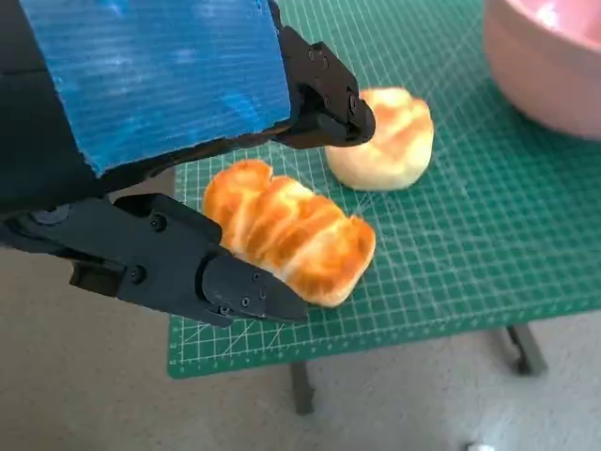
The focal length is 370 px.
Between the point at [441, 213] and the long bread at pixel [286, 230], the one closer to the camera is the long bread at pixel [286, 230].
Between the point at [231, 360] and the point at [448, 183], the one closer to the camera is the point at [231, 360].
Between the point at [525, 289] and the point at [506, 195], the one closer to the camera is the point at [525, 289].
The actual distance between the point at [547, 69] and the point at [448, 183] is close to 88 millimetres.
